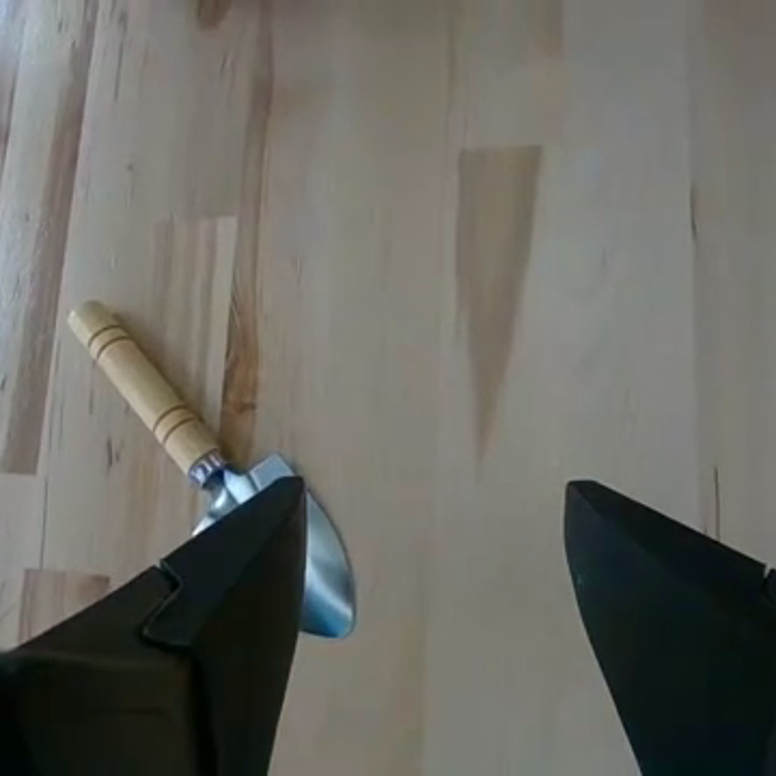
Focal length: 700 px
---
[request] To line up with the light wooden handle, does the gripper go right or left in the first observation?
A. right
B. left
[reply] B.
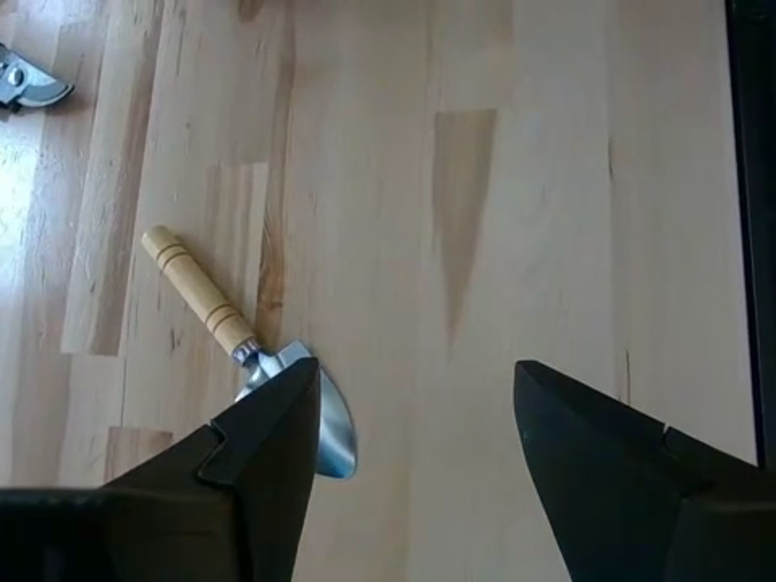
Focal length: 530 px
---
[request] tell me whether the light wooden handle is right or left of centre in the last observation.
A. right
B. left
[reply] B.
